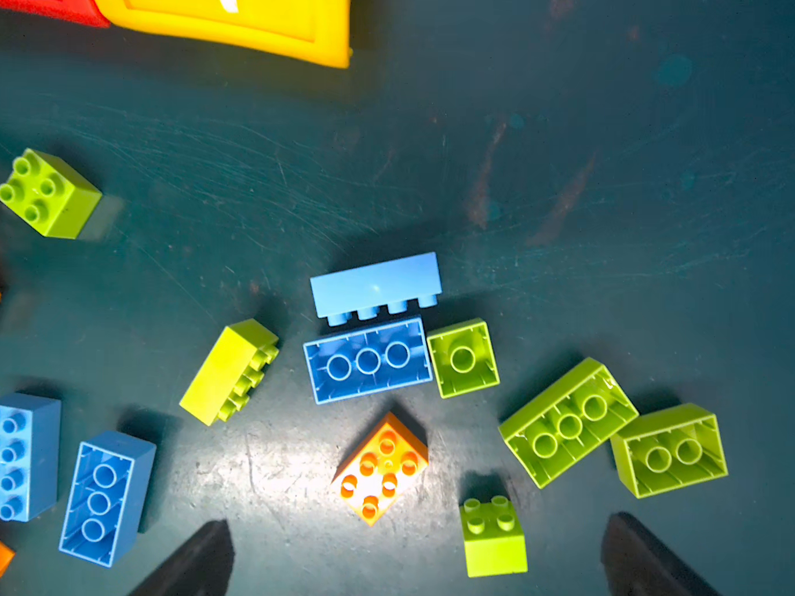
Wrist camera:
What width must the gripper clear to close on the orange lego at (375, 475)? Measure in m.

0.033 m

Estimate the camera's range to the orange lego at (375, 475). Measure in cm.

21.6 cm

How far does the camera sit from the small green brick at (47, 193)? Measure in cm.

20.6 cm

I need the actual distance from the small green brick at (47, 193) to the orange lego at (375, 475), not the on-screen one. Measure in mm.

224 mm

